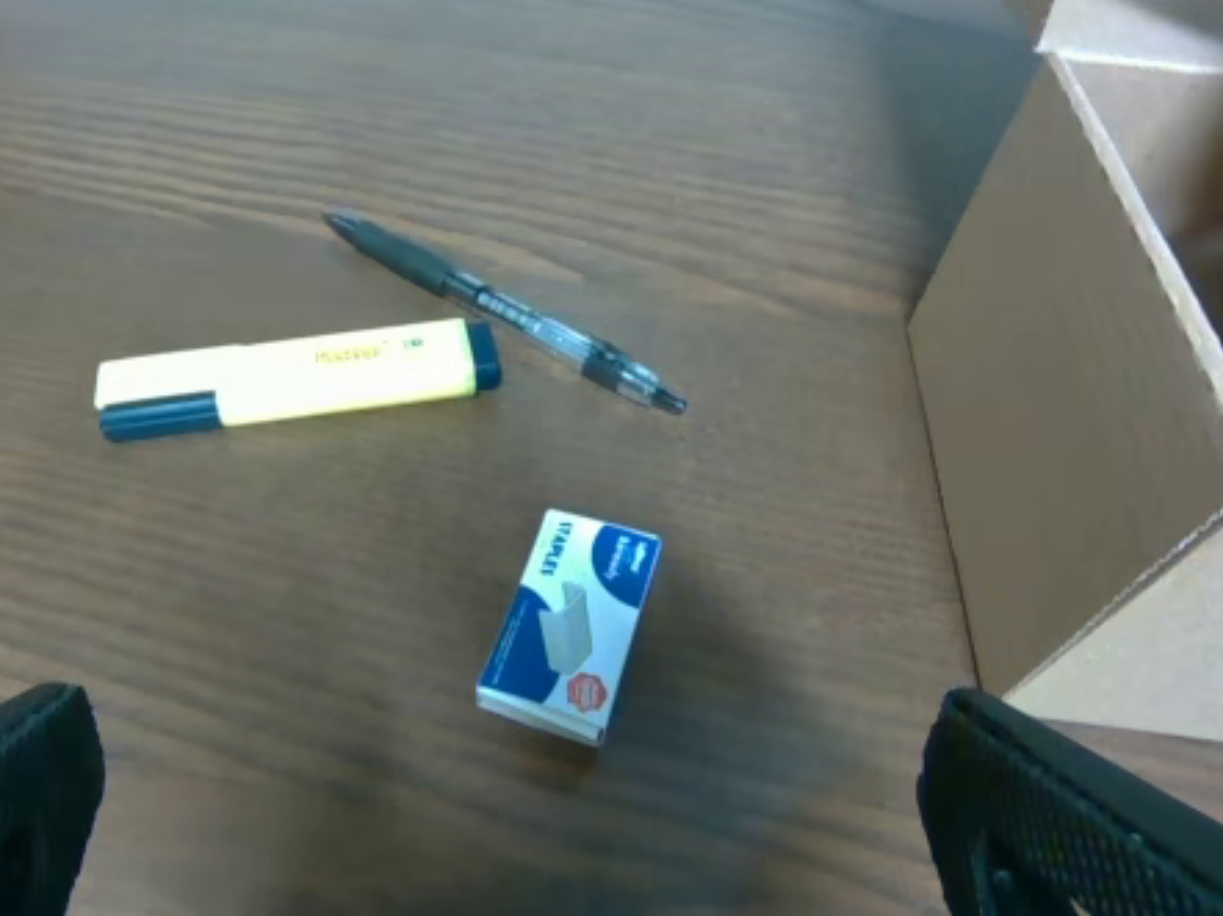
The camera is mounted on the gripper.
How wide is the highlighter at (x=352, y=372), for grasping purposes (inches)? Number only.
0.9
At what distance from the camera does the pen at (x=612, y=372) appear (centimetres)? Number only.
27.7
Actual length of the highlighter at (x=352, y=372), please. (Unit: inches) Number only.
4.6
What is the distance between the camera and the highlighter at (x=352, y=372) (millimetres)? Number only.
265
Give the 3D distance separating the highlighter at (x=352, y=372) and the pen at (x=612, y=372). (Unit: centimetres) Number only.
7.9
